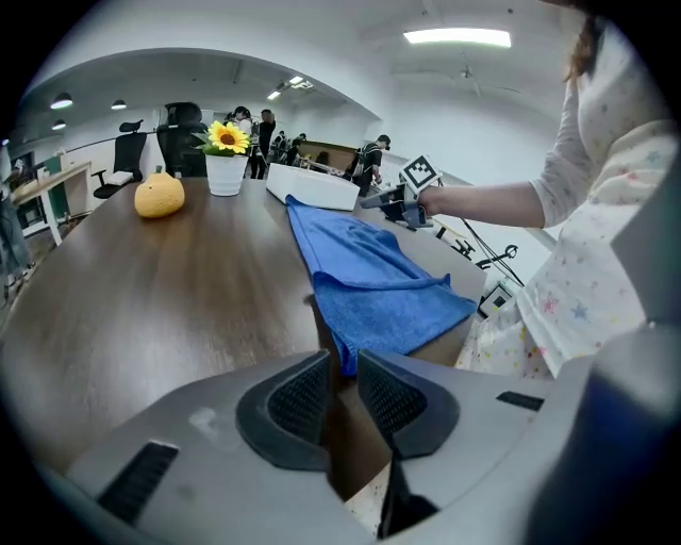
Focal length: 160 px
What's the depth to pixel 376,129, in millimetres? It's about 2655 mm away.
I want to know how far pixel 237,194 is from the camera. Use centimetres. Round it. Around 37 cm.
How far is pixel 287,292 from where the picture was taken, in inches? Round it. Pixel 287,292 sits about 7 in away.
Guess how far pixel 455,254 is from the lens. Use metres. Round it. Its depth is about 0.59 m.
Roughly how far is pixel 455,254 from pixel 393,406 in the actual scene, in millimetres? Just about 702 mm.
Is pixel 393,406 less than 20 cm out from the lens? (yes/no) Yes.
